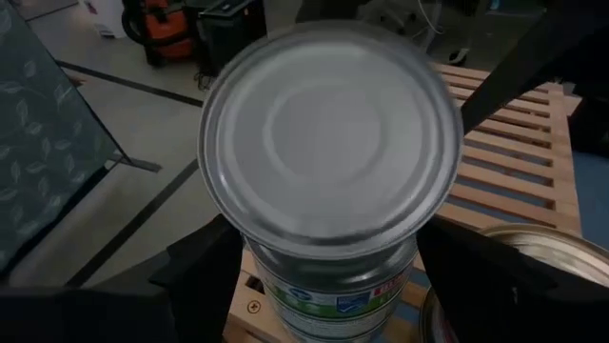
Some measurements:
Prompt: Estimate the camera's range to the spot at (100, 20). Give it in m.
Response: 2.787 meters

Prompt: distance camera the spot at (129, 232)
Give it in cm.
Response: 149.5 centimeters

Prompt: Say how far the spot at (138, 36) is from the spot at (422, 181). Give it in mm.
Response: 2934 millimeters

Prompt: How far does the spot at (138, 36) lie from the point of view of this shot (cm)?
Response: 243.4 centimeters

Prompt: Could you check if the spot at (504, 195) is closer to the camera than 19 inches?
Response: Yes

